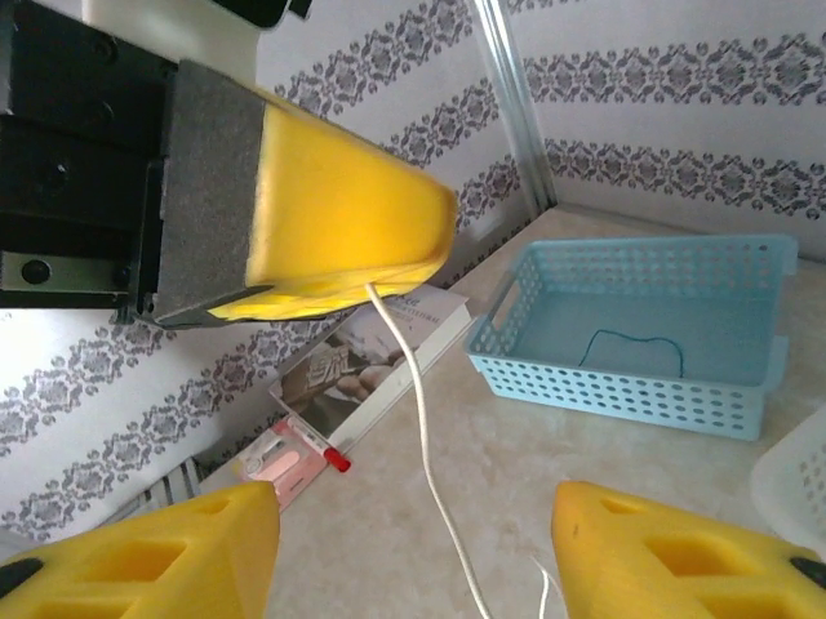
<question>I'm about to grab the light blue basket at [640, 329]. How wide is it (centimeters)?</question>
<answer>29.7 cm</answer>
<question>what is distance of the white basket at [790, 473] to the camera
Give it in centimeters.</question>
<answer>33.0 cm</answer>
<question>Report the point-to-point distance between the white basket at [790, 473] and the light blue basket at [640, 329]. Give it in centimeters.</question>
<answer>27.7 cm</answer>
<question>How much distance separates the camera from the light blue basket at [640, 329] (centimeters)?</question>
<answer>59.2 cm</answer>
